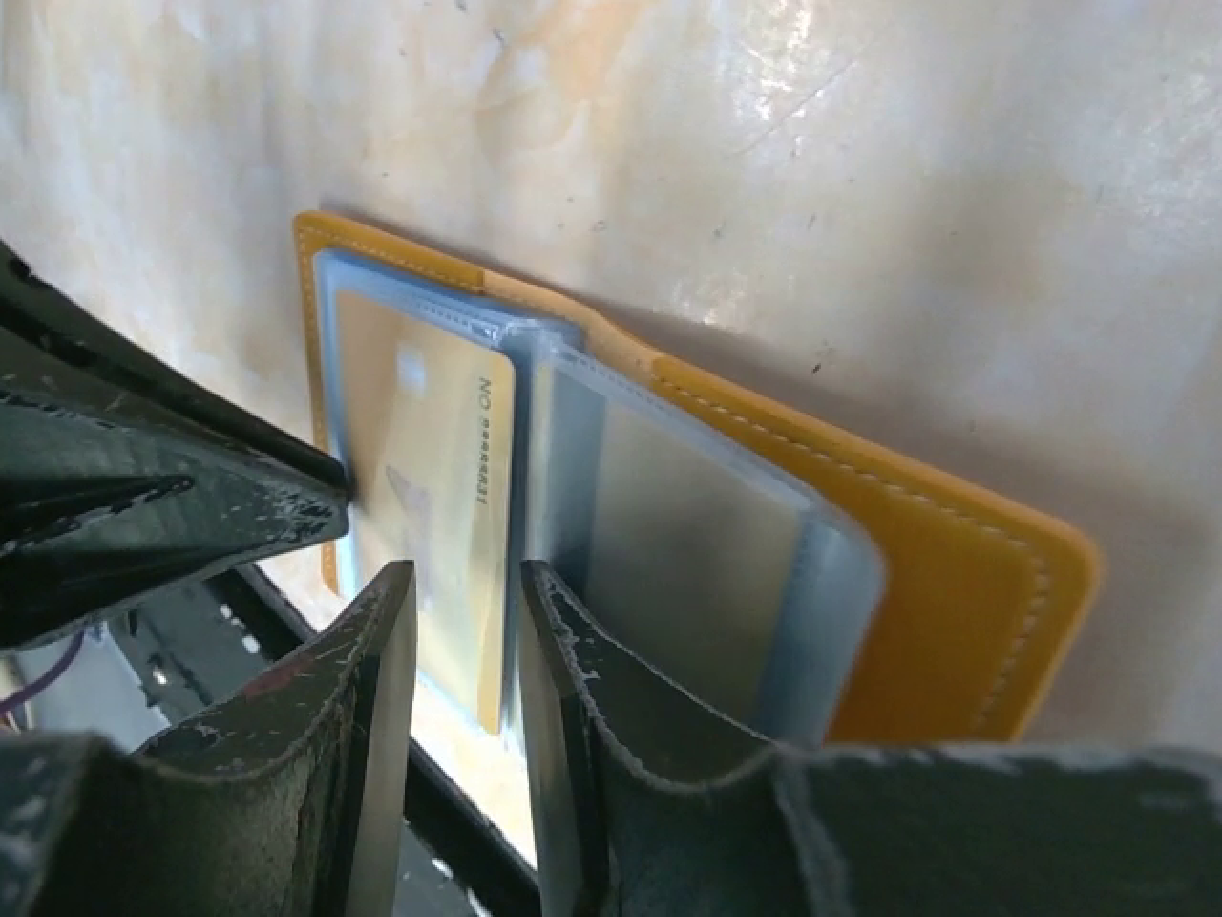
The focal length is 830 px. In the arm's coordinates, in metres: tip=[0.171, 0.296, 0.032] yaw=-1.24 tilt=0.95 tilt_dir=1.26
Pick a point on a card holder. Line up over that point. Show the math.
Card holder: at (991, 564)
Where the gripper would land: (495, 566)
Error right in the image ≈ 0.077 m
Error up in the image ≈ 0.027 m
Image right, in the arm's axes = (cos(yaw), sin(yaw)) = (cos(-1.24), sin(-1.24)) = (0.325, -0.946)
Image up, in the arm's axes = (-sin(yaw), cos(yaw)) = (0.946, 0.325)
Move = error right * image right + error up * image up = 0.077 * (0.325, -0.946) + 0.027 * (0.946, 0.325) = (0.051, -0.064) m
Goal = tip + move = (0.171, 0.296) + (0.051, -0.064) = (0.222, 0.232) m
Length of the move = sqrt(0.051^2 + (-0.064)^2) = 0.082 m
Lined up to begin with (within 0.02 m)? 0.082 >= 0.02, so no
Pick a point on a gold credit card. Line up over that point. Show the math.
Gold credit card: at (430, 386)
Where the gripper would land: (495, 566)
Error right in the image ≈ -0.017 m
Error up in the image ≈ 0.031 m
Image right, in the arm's axes = (cos(yaw), sin(yaw)) = (cos(-1.24), sin(-1.24)) = (0.325, -0.946)
Image up, in the arm's axes = (-sin(yaw), cos(yaw)) = (0.946, 0.325)
Move = error right * image right + error up * image up = -0.017 * (0.325, -0.946) + 0.031 * (0.946, 0.325) = (0.024, 0.026) m
Goal = tip + move = (0.171, 0.296) + (0.024, 0.026) = (0.195, 0.322) m
Length of the move = sqrt(0.024^2 + 0.026^2) = 0.035 m
Lined up to begin with (within 0.02 m)? 0.035 >= 0.02, so no
